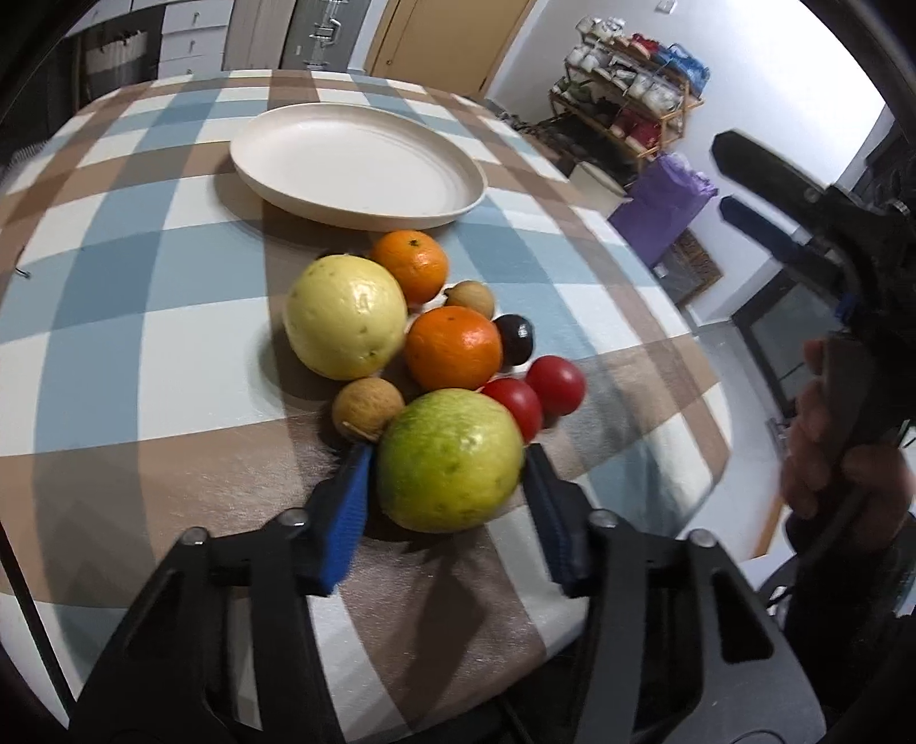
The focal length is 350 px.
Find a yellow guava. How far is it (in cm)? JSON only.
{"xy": [345, 317], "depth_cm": 11.1}
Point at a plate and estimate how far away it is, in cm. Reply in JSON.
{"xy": [358, 163], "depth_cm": 24.1}
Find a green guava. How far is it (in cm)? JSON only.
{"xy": [451, 461], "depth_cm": 9.5}
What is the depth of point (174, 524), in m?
0.085
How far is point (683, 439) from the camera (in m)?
0.218
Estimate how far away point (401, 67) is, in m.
1.682
